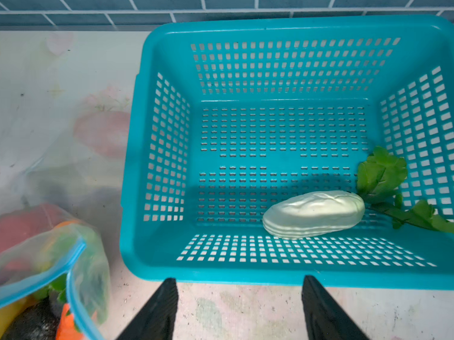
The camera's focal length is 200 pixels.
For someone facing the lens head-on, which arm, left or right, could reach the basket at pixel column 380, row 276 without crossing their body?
left
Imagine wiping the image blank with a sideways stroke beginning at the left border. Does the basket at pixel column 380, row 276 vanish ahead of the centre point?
no
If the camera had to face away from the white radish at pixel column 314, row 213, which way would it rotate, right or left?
left
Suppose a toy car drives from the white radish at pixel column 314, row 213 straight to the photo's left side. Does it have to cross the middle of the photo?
yes
